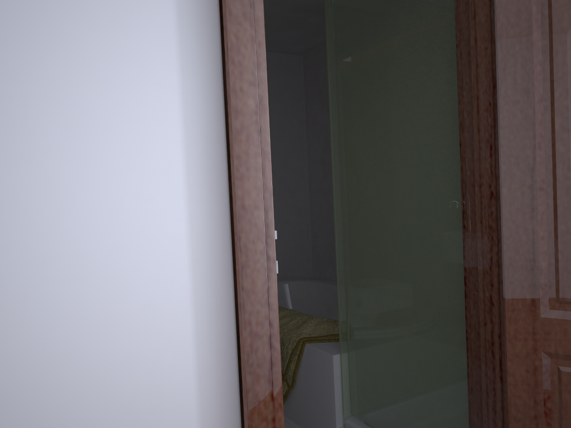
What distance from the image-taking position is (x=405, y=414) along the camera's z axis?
1.88m

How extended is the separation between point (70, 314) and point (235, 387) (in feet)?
1.15

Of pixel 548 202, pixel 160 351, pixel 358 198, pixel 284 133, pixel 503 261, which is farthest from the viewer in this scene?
pixel 284 133

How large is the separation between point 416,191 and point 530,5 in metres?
0.70

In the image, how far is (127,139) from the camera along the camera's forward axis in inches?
34.3

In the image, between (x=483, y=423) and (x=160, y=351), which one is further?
(x=483, y=423)

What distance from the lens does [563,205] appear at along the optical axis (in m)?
1.22

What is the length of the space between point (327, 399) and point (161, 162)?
168 centimetres

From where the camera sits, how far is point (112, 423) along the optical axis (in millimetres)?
863

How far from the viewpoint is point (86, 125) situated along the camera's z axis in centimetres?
84

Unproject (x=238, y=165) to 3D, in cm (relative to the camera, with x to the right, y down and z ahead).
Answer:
(-9, -9, 92)

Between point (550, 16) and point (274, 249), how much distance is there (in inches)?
35.6

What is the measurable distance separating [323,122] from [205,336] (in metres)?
3.18

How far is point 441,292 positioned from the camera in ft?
5.55

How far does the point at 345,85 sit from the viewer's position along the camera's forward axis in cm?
208

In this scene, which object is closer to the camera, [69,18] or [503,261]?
[69,18]

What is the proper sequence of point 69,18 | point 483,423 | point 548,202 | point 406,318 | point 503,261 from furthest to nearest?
point 406,318
point 483,423
point 503,261
point 548,202
point 69,18

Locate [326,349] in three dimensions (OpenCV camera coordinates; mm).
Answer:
(188, 621, 2263)

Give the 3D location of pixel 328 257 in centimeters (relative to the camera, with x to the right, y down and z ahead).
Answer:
(35, 35, 400)

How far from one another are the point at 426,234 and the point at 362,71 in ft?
2.34

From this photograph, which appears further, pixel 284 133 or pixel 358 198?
pixel 284 133

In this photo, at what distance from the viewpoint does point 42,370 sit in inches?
31.8

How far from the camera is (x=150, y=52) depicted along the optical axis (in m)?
0.89
